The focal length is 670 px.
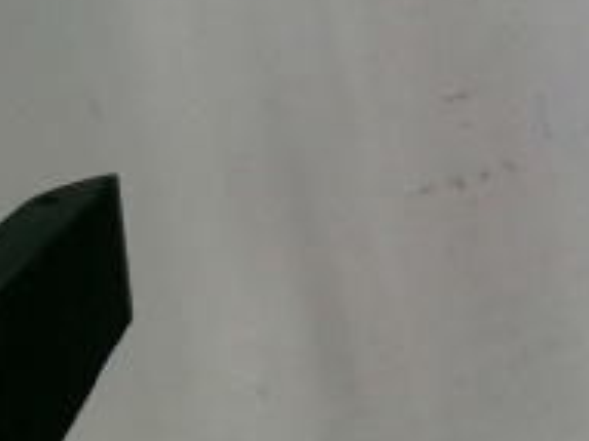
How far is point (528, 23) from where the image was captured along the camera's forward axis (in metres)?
0.208

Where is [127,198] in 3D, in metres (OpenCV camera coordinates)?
(-0.051, -0.007, 0.210)

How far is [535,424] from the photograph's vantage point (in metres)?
0.224

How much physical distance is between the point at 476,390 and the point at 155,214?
0.389ft

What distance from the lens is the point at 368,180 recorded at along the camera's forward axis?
0.696 feet

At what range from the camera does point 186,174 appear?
0.689 feet

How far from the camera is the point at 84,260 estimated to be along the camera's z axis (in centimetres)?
9.1

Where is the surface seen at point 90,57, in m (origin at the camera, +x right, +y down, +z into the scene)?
(-0.061, -0.050, 0.205)

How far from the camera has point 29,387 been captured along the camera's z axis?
0.253ft

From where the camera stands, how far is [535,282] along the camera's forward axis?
0.218 metres

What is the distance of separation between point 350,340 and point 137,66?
4.29 inches

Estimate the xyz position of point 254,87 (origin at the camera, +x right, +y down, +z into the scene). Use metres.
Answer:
(-0.012, -0.041, 0.207)

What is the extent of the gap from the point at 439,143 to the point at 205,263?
83mm

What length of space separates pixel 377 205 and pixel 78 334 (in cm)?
13.7

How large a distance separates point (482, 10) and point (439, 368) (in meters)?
0.117

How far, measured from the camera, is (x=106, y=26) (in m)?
0.204

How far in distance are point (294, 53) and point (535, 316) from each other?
0.381ft

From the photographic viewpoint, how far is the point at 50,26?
0.203m
